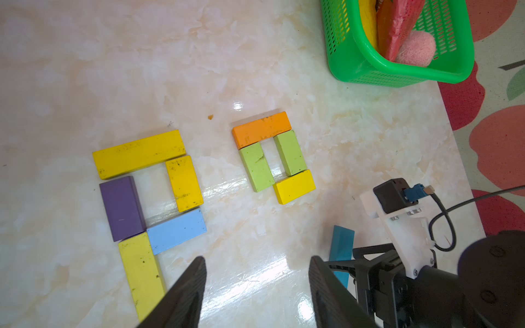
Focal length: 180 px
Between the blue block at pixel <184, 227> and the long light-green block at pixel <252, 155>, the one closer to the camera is the blue block.
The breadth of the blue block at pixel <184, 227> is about 29 mm.
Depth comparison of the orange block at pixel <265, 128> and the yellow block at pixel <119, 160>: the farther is the orange block.
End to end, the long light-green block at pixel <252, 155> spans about 59 mm.
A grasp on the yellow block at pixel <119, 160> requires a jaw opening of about 30 mm.
